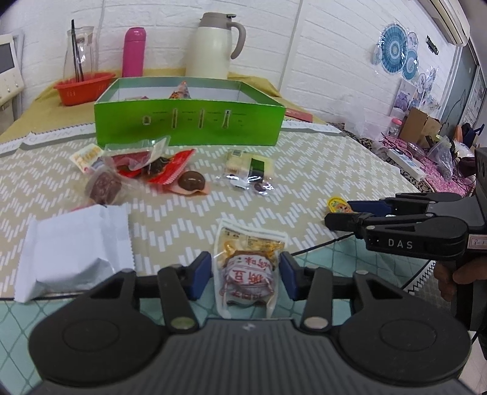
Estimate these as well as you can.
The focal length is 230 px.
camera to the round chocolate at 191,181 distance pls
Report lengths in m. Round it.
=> around 0.22 m
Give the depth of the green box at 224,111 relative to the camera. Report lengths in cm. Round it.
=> around 29 cm
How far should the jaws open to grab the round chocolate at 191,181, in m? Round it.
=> around 0.03 m
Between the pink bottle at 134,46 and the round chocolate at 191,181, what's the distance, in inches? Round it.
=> around 20 in
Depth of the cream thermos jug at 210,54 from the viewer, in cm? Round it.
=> around 52 cm
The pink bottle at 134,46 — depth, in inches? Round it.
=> around 17 in
